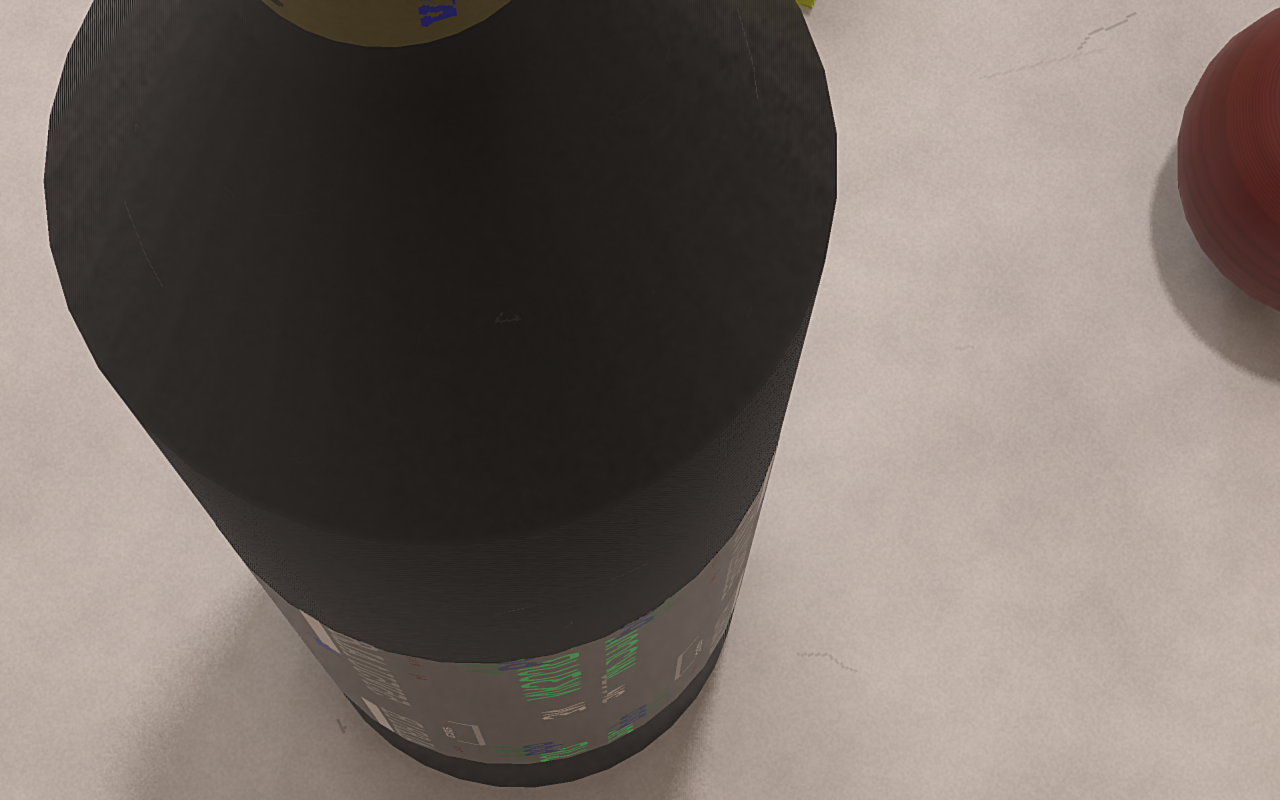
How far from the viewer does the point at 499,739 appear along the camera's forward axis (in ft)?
1.314

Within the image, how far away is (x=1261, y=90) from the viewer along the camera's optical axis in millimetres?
453

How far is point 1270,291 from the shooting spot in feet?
1.532

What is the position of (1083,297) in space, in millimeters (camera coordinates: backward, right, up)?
(-501, 95, 22)

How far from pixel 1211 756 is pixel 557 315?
0.945 ft

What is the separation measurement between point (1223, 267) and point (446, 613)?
240 mm

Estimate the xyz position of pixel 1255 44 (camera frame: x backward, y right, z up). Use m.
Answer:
(-0.461, 0.121, 0.070)

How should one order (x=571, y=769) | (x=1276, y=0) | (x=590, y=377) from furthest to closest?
(x=1276, y=0) > (x=571, y=769) > (x=590, y=377)

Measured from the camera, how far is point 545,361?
0.231m

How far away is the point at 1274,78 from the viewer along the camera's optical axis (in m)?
0.452

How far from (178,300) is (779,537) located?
0.265 meters

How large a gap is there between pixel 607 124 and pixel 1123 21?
32.6cm

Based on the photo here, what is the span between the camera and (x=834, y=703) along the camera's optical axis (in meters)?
0.477

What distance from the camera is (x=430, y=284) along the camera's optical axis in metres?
0.221

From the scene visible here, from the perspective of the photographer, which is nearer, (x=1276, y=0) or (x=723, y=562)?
(x=723, y=562)

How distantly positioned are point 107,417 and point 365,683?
14.3 cm

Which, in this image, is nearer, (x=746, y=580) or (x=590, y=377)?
(x=590, y=377)

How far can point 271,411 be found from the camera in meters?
0.238

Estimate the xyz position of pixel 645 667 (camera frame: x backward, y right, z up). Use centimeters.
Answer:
(-37.0, 0.1, -4.2)

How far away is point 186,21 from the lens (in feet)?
0.712

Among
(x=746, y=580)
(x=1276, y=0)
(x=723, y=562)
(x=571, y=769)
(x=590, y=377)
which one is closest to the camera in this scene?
(x=590, y=377)

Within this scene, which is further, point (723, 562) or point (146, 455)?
point (146, 455)

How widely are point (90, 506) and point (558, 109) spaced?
0.299 metres
